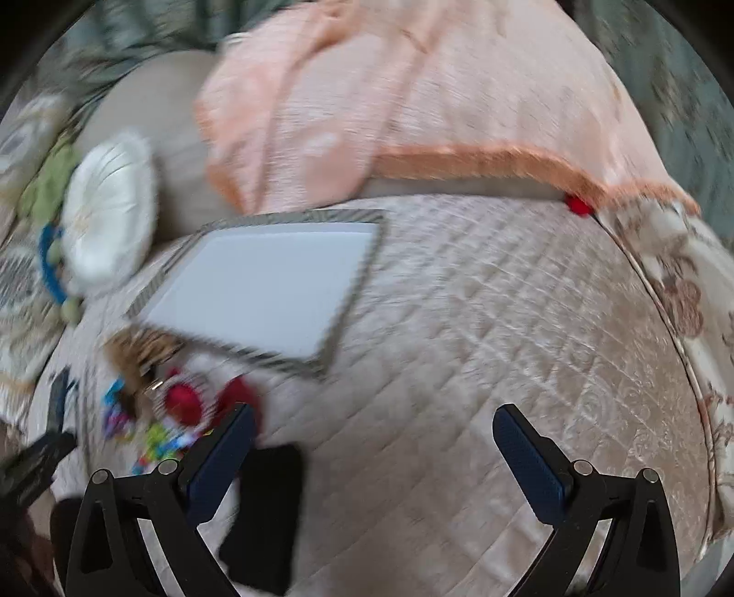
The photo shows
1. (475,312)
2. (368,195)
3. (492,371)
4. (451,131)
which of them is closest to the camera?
(492,371)

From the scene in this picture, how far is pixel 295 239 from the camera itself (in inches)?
15.09

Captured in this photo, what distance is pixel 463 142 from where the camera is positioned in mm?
338

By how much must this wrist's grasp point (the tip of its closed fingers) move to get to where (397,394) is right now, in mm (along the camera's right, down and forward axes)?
(21, 16, 84)

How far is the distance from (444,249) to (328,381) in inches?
8.38

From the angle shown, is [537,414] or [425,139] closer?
[537,414]

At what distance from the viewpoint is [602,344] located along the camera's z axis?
210mm

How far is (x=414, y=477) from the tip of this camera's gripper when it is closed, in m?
0.080

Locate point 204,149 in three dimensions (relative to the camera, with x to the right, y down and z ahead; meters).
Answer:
(-0.331, -0.354, 0.418)

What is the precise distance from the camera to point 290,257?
35.4 cm

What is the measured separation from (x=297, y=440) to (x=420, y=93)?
453 mm

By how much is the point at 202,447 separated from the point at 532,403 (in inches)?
8.44

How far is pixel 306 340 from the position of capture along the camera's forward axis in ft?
0.845

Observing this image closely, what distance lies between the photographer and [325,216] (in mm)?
360

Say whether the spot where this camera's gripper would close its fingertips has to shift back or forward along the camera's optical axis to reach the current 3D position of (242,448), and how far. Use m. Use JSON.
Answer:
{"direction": "back", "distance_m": 0.035}

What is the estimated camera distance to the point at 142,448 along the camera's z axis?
0.191 metres

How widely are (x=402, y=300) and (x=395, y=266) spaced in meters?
0.057

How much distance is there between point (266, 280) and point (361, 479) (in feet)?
0.838

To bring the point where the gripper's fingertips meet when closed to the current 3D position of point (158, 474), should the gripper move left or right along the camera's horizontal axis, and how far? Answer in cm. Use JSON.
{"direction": "left", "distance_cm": 6.3}

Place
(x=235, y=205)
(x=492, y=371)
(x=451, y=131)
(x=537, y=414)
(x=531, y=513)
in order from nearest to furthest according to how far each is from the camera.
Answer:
(x=531, y=513)
(x=537, y=414)
(x=492, y=371)
(x=451, y=131)
(x=235, y=205)

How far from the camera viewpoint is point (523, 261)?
0.297m

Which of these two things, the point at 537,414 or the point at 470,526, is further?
the point at 537,414

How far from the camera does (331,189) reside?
42.0 centimetres

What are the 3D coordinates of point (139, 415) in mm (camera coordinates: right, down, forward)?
(-208, 82, 184)

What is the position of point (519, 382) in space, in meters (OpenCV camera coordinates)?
(0.120, 0.045, 0.202)

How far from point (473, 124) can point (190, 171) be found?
54.7 cm

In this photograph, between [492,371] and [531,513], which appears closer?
[531,513]
